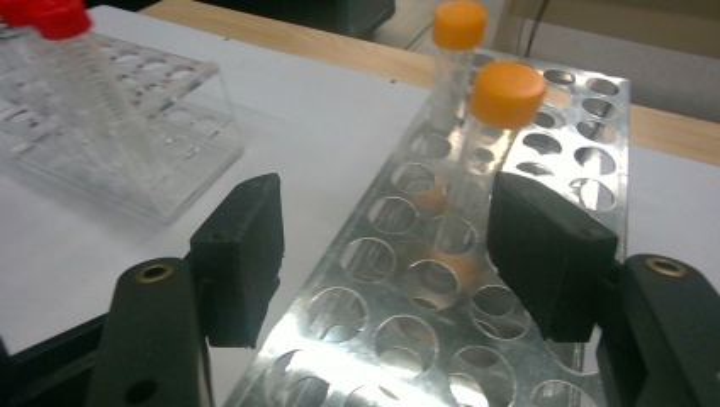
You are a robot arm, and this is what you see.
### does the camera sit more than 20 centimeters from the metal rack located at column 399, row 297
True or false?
false

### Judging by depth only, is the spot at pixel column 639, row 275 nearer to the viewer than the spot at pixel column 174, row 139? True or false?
true

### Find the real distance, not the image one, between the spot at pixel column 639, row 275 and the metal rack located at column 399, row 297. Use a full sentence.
Taking depth into account, the spot at pixel column 639, row 275 and the metal rack located at column 399, row 297 are 7 centimeters apart.

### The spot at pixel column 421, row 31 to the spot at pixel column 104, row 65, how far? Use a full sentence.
The actual distance between the spot at pixel column 421, row 31 and the spot at pixel column 104, row 65 is close to 206 centimeters.

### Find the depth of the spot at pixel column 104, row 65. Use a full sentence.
The depth of the spot at pixel column 104, row 65 is 17 centimeters.

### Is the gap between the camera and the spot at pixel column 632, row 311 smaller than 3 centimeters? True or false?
false

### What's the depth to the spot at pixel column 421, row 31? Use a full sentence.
Seen from the camera, the spot at pixel column 421, row 31 lies at a depth of 199 centimeters.

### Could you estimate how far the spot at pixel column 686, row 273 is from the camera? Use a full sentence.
The spot at pixel column 686, row 273 sits 6 centimeters from the camera.

